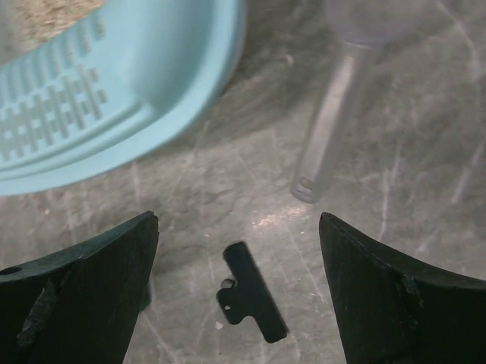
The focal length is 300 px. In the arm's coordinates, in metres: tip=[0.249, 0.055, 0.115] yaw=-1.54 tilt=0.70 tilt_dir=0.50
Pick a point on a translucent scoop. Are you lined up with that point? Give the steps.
Translucent scoop: pixel (365, 24)
Spot straight below the gripper: (290, 172)
Offset right in the image ≈ 0.048 m
Offset up in the image ≈ 0.107 m
Image right, in the arm's axes = (cos(yaw), sin(yaw)) = (cos(-1.54), sin(-1.54)) = (0.031, -1.000)
Image up, in the arm's axes = (-sin(yaw), cos(yaw)) = (1.000, 0.031)
Move = offset right × image right + offset up × image up = 0.048 × (0.031, -1.000) + 0.107 × (1.000, 0.031) = (0.108, -0.045) m
New position = tip + move = (0.249, 0.055) + (0.108, -0.045) = (0.357, 0.010) m
Distance to move = √(0.108² + (-0.045)²) = 0.117 m
Lined up (within 0.02 m)? 0.117 ≥ 0.02, so no
